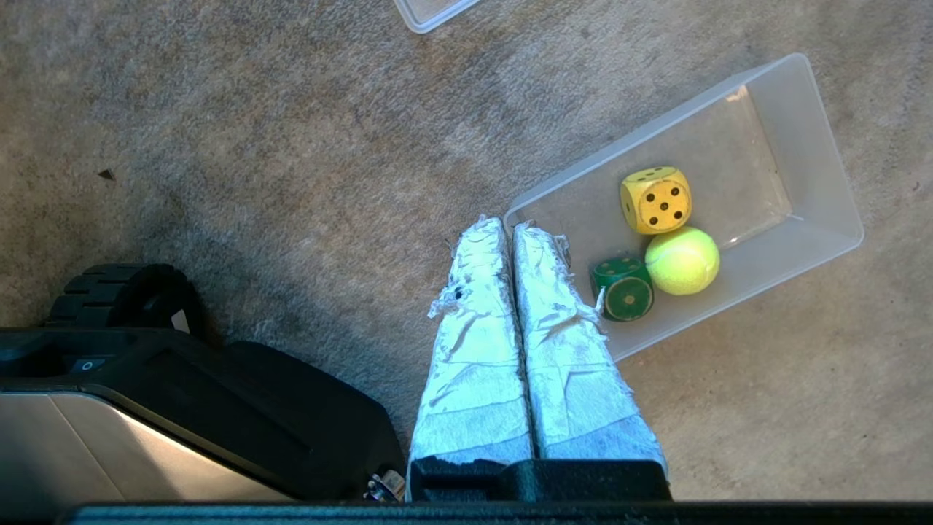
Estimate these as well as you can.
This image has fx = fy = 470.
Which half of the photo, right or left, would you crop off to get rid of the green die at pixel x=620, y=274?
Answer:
right
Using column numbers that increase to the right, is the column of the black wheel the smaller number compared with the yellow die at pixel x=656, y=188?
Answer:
yes
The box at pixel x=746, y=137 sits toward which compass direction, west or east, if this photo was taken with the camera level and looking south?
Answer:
west
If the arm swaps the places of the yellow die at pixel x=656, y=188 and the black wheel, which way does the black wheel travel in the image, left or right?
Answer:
right
